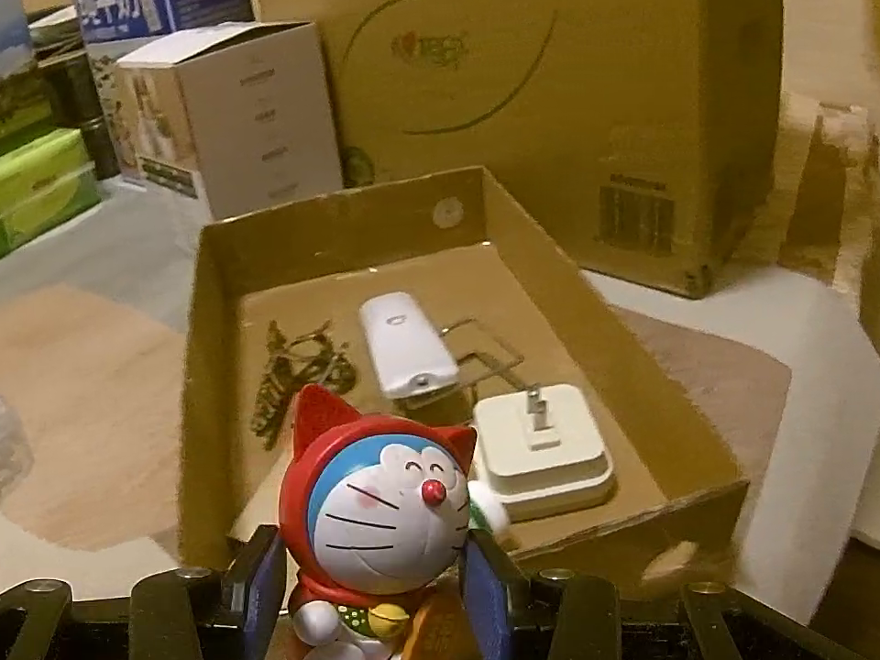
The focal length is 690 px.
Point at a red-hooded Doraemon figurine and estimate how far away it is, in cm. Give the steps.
Position in the image: (372, 500)
Opposite edges: (285, 543), (454, 561)
Size in the image = sqrt((454 - 285)^2 + (561 - 543)^2) = 170 px
Real size ≈ 3.3 cm
Depth = focal length * real size / size in the image = 690 * 3.3 / 170 = 13.4 cm
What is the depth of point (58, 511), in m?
0.356
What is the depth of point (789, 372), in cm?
35.5
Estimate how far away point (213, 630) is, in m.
0.092
